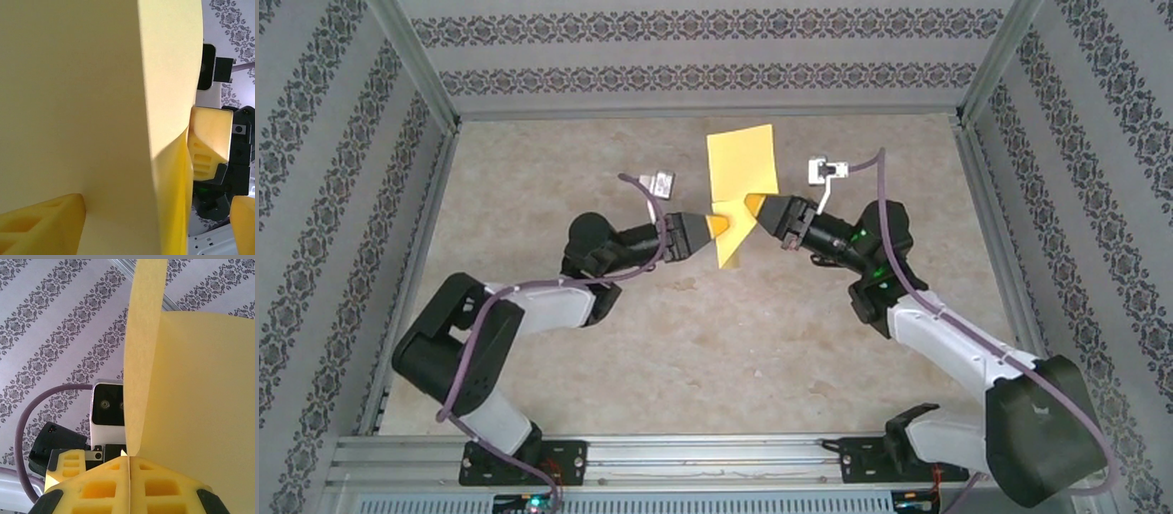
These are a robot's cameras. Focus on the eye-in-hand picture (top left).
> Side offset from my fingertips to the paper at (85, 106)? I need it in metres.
left: 0.030 metres
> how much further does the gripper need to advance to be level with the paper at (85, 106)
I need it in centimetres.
about 1.1 centimetres
